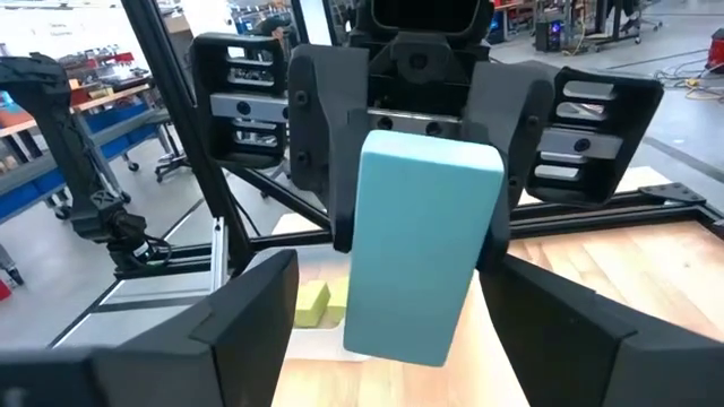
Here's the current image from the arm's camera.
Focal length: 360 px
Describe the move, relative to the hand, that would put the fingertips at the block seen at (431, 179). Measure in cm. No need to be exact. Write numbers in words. Right by zero centimetres, up by three centimetres and back by two centimetres
